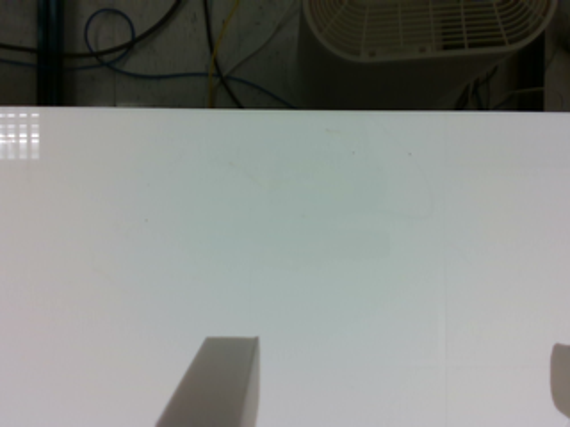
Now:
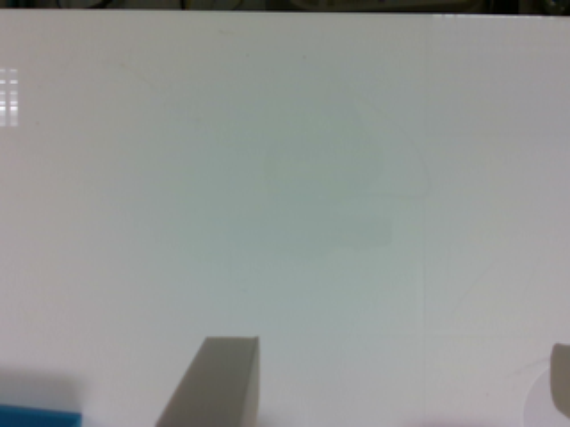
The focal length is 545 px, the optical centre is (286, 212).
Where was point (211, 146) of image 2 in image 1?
[315, 242]
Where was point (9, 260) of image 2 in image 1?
[115, 357]
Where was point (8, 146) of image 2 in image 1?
[115, 243]
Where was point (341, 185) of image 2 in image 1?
[445, 280]
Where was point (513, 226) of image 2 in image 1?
out of view
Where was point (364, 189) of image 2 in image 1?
[468, 284]
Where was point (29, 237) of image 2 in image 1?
[135, 333]
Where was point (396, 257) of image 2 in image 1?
[501, 352]
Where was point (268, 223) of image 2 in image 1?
[372, 318]
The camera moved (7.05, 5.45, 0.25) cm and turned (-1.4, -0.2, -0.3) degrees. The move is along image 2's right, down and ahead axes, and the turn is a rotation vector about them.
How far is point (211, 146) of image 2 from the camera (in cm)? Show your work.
Same point in image 1: (315, 242)
Lens distortion: small
With the camera's turn undone = (315, 242) rotated by (1.4, 0.2, 0.3) degrees = (317, 229)
Disparity in x = 317 - 211 = 106 px
Pixels from centre = 317 - 286 = 31 px
Depth = (focal length * move right - pixels from centre * move ahead) / disparity = (545 * 7.05 - 31 * 0.25) / 106 = (3842.25 - 7.75) / 106 = 3834.5 / 106 = 36.2 cm
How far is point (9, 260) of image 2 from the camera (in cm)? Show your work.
Same point in image 1: (115, 357)
Lens distortion: small
With the camera's turn undone = (115, 357) rotated by (1.4, 0.2, 0.3) degrees = (117, 342)
Disparity in x = 117 - 9 = 108 px
Pixels from centre = 117 - 286 = -169 px
Depth = (focal length * move right - pixels from centre * move ahead) / disparity = (545 * 7.05 - (-169) * 0.25) / 108 = (3842.25 - (-42.25)) / 108 = 3884.5 / 108 = 36.0 cm
